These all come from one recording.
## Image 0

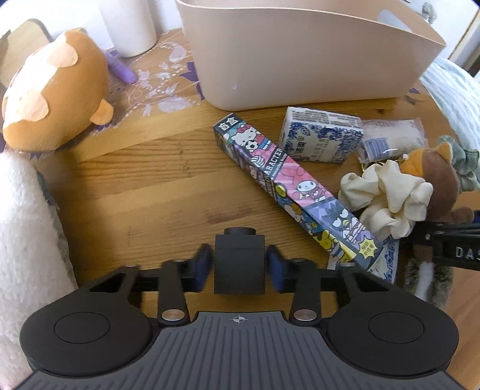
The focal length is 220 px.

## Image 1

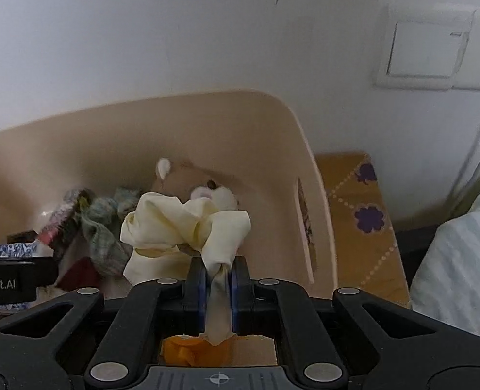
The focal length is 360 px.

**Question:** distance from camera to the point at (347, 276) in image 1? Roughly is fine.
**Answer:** 11 in.

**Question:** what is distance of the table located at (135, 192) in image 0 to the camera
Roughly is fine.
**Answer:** 7 in.

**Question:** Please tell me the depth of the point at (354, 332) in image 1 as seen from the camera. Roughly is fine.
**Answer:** 3 in.

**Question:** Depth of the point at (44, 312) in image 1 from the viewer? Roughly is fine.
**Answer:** 3 in.

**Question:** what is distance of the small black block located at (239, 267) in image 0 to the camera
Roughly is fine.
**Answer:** 5 in.

